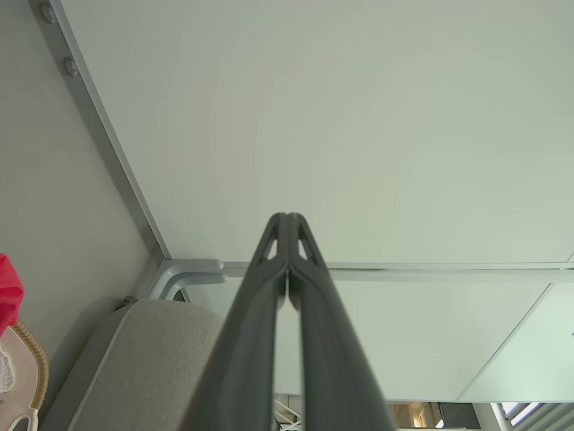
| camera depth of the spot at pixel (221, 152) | 69.1 centimetres |
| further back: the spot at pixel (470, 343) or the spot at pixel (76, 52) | the spot at pixel (470, 343) |
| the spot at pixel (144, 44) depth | 55.9 centimetres |
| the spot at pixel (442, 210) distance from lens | 75.7 centimetres |
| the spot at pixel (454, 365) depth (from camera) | 118.3 centimetres |
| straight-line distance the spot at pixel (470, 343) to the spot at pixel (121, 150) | 135.0 centimetres |
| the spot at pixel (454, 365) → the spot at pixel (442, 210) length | 83.1 centimetres |
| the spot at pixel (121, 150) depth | 69.1 centimetres |
